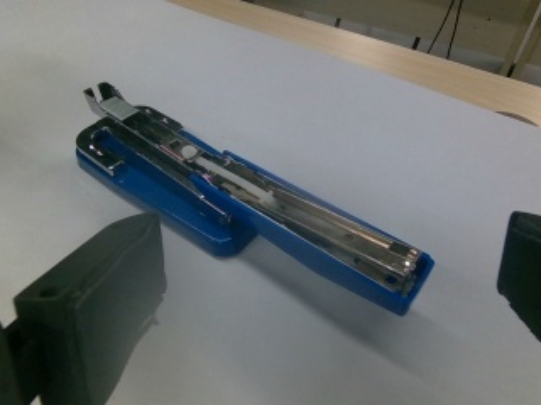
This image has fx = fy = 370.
[request] what depth is the stapler @ column 252, row 198 at
I need it in cm. Answer in JSON.
[reply] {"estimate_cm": 16.6}
[request] Depth estimate for the point at column 371, row 255, please. I need it in cm. Answer in JSON.
[reply] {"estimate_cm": 13.3}
[request] Estimate how far from the lens the point at column 166, row 247 is. I need it in cm. Answer in JSON.
[reply] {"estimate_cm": 19.0}
[request] I'd like to know how much farther the point at column 44, row 140 is than the point at column 230, row 301 from where the camera is. I need it in cm. Answer in JSON.
[reply] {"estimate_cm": 8.9}
